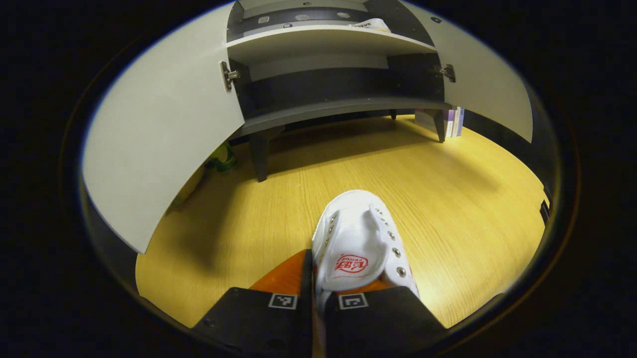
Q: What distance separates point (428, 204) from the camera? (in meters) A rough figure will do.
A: Approx. 0.20 m
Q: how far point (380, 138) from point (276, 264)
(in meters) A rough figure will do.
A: Approx. 0.39 m
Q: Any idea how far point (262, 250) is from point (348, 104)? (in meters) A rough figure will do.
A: Approx. 0.28 m
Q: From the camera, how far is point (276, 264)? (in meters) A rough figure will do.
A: Approx. 0.16 m
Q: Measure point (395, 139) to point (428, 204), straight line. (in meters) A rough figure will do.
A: Approx. 0.24 m
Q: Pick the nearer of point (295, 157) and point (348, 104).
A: Point (348, 104)
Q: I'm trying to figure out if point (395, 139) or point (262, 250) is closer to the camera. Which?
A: Point (262, 250)
